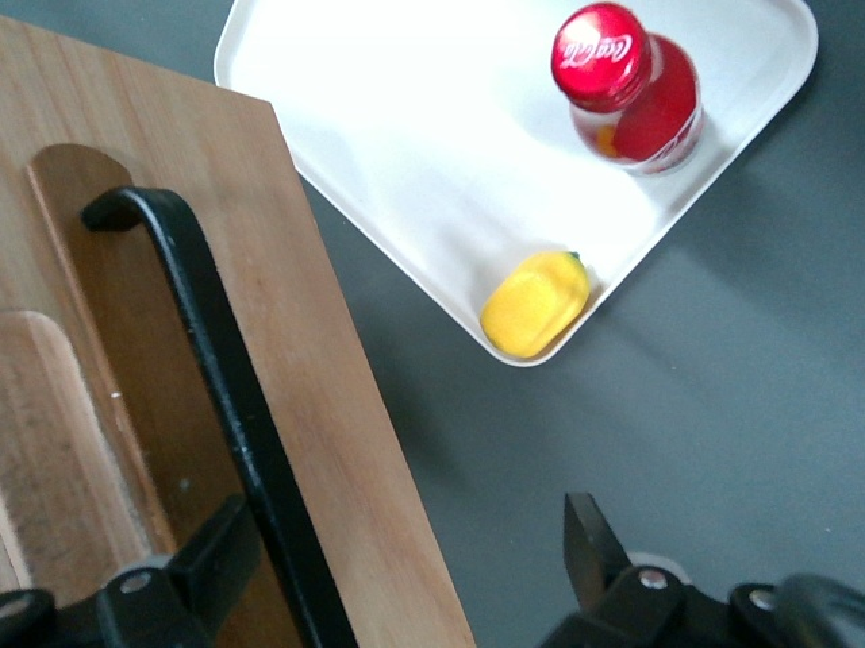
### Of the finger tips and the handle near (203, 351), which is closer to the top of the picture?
the handle near (203, 351)

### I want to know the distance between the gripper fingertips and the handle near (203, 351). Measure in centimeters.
7.2 cm

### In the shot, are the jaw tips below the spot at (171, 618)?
no

